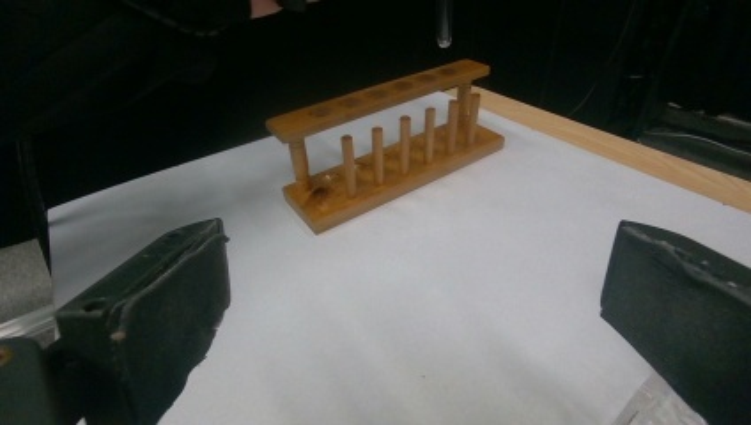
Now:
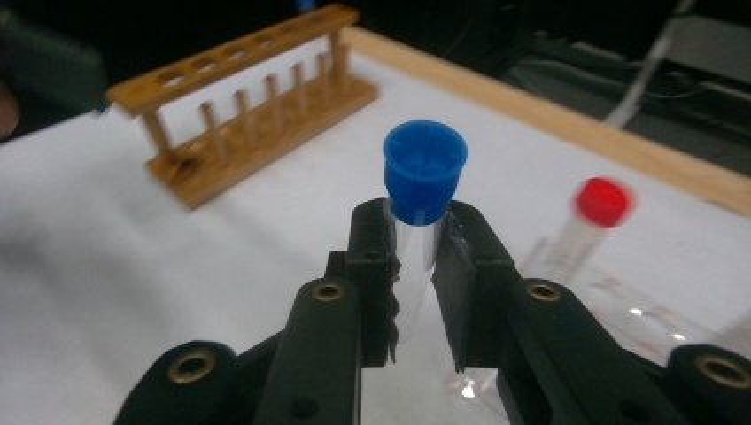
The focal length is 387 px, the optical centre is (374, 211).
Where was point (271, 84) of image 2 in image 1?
[405, 125]
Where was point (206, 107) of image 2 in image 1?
[346, 139]
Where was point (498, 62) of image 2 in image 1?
[624, 131]
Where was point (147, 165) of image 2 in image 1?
[285, 189]
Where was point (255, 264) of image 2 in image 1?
[373, 291]
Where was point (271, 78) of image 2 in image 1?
[405, 120]
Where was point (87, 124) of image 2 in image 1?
[239, 154]
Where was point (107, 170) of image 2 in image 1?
[250, 192]
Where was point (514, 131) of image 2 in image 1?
[660, 191]
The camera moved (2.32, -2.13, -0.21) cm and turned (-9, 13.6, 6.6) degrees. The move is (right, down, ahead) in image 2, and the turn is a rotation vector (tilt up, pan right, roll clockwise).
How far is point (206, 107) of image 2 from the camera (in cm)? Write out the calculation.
In image 1: (346, 139)
Lens distortion: small
Without the rotation = (346, 139) rotated by (9, -13.6, -6.6) degrees = (234, 78)
Parallax in y = 78 − 107 = -29 px
Pixels from centre = 78 − 211 = -133 px
Depth = (focal length × move down − pixels from centre × move ahead) / parallax = (387 × (-2.13) − (-133) × (-0.21)) / (-29) = (-824.31 − 27.93) / (-29) = -852.24 / (-29) = 29.4 cm
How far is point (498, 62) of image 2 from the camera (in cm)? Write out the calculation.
In image 1: (624, 131)
Lens distortion: small
Without the rotation = (624, 131) rotated by (9, -13.6, -6.6) degrees = (505, 56)
Parallax in x = 505 − 498 = 7 px, too small to triangulate
Depth ≈ 164.3 cm
